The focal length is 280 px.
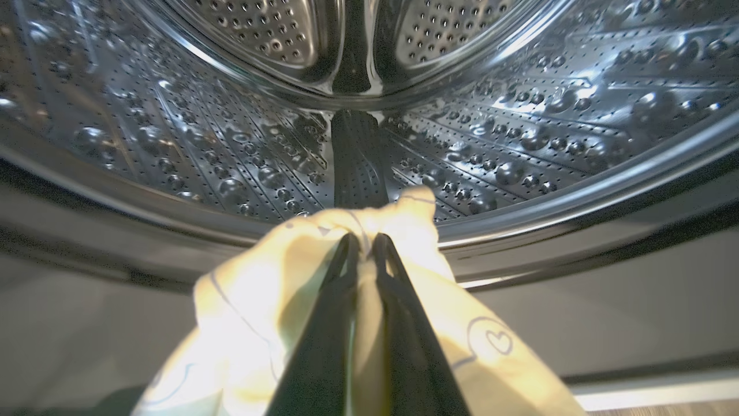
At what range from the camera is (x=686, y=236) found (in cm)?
11.5

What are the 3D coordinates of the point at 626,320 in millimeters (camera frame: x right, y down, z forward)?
(114, 52, 122)

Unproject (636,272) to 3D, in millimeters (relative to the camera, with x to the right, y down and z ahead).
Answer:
(121, 31, 124)

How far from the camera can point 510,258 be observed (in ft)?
0.517

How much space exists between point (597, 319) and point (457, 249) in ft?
0.235

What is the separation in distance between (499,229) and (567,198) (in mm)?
39

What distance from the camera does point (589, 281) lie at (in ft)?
0.445

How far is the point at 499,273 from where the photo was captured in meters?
0.157

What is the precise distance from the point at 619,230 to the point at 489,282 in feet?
0.219

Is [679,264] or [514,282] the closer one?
[679,264]

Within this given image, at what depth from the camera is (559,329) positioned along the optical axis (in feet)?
0.443

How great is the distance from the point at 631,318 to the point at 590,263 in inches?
1.10

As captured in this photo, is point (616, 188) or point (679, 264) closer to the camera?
point (679, 264)

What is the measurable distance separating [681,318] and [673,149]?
0.243ft

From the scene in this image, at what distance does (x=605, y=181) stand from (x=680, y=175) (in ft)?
0.096

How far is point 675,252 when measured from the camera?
0.378 ft

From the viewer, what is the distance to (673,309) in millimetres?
111

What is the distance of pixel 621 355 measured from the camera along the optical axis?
120mm

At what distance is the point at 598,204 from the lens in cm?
14.0

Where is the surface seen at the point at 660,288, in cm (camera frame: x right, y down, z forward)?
(12.5, 3.7, 11.6)
